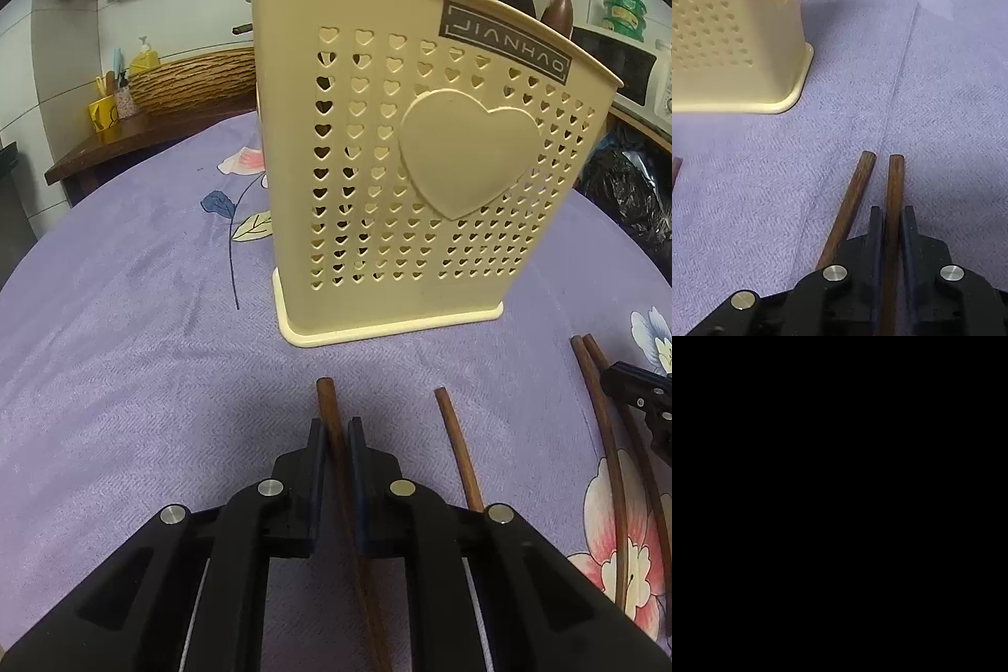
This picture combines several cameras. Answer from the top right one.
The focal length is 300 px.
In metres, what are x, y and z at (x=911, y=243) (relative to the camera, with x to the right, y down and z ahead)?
(0.022, 0.024, 0.090)

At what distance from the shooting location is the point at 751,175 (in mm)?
152

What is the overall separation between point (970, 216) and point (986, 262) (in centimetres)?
2.3

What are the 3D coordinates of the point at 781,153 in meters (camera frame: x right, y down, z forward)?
(-0.031, -0.007, 0.156)

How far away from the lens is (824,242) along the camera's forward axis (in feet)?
0.426

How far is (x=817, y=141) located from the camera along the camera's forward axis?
15.6cm

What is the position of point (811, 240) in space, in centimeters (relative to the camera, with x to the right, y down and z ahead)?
(-1.3, 3.2, 13.1)

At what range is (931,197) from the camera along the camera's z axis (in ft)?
0.432

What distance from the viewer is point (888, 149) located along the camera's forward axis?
147 mm

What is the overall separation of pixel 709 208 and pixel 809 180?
5.7cm

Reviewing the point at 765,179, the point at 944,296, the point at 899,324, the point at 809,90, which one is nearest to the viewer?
the point at 944,296

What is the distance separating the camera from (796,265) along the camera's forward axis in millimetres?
126

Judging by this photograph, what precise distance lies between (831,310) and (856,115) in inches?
4.38

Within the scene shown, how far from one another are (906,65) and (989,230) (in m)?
0.110

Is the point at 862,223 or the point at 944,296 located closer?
the point at 944,296

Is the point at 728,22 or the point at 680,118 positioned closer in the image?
the point at 728,22

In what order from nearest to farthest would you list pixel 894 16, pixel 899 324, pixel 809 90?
1. pixel 899 324
2. pixel 809 90
3. pixel 894 16

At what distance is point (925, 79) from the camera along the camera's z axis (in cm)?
16.6

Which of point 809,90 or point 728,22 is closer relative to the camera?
point 728,22

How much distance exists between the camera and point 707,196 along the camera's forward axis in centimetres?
14.9

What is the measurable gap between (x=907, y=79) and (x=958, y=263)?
10.8 centimetres

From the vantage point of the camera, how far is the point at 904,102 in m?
0.159

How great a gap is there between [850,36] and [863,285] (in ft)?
0.564
